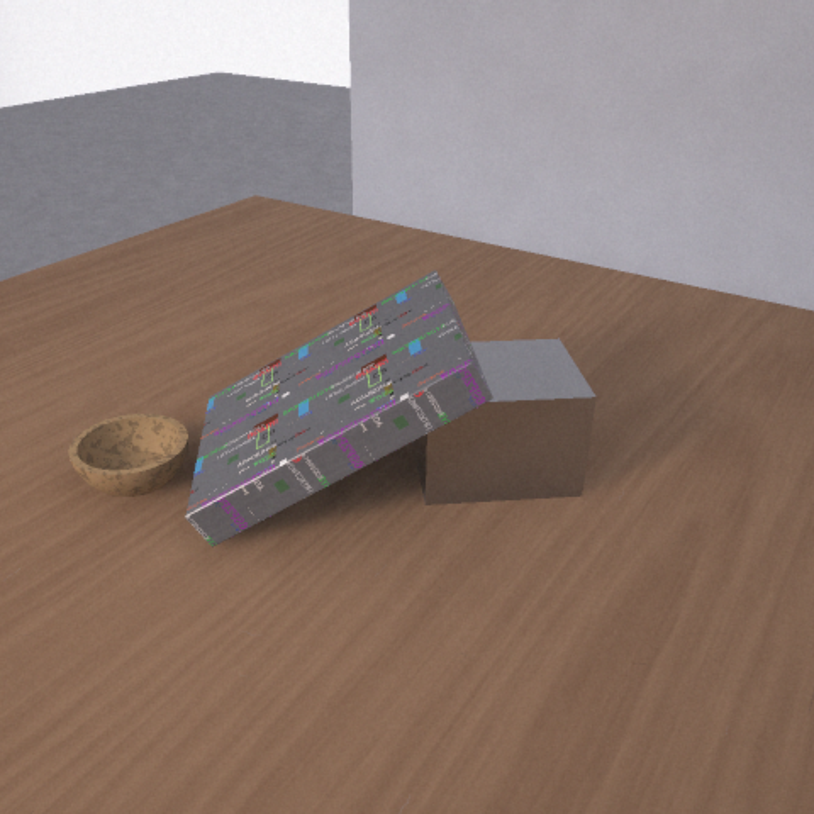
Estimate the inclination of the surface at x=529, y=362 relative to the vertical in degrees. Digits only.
90
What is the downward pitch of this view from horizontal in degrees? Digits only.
30
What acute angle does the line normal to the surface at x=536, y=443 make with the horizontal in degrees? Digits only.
0
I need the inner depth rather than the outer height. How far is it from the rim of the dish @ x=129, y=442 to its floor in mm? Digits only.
16
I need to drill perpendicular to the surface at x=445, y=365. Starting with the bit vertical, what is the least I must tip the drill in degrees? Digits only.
29
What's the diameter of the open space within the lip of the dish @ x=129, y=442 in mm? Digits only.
46
